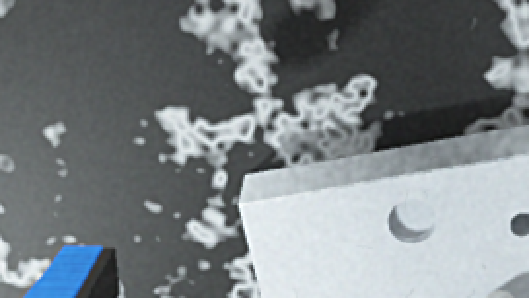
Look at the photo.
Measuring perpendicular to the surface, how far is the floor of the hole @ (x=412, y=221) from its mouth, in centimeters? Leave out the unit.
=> 0.3
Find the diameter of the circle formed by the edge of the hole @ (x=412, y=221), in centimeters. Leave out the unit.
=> 1.2
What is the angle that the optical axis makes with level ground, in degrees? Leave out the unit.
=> 70
